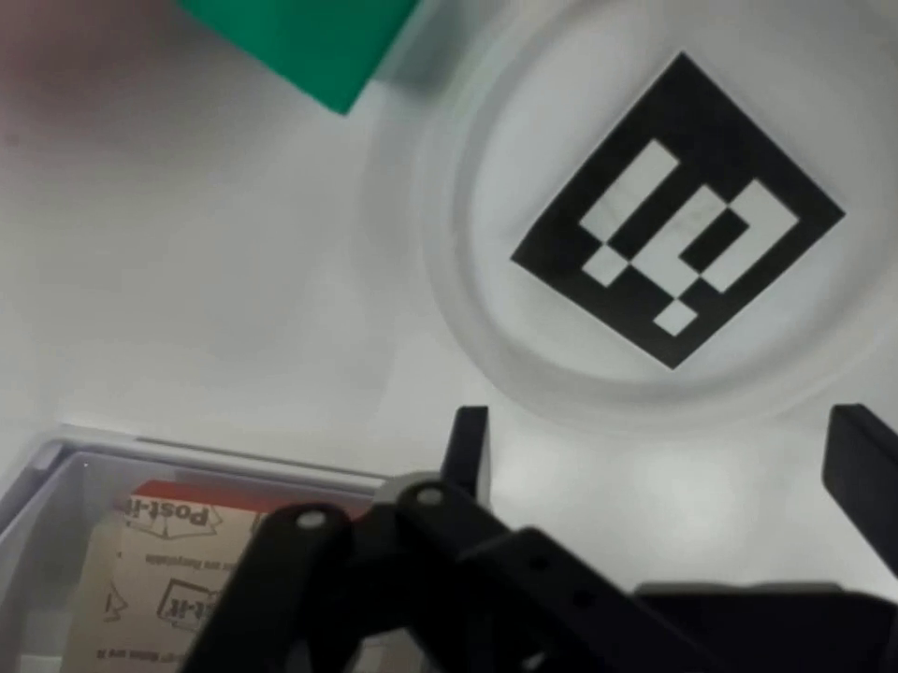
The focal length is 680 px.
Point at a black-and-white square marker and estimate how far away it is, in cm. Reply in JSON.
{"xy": [689, 213], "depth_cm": 15.5}
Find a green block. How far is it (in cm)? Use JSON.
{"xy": [319, 40], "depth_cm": 10.2}
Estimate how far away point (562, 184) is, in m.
0.149
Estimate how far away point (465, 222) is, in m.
0.153
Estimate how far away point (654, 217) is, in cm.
15.5
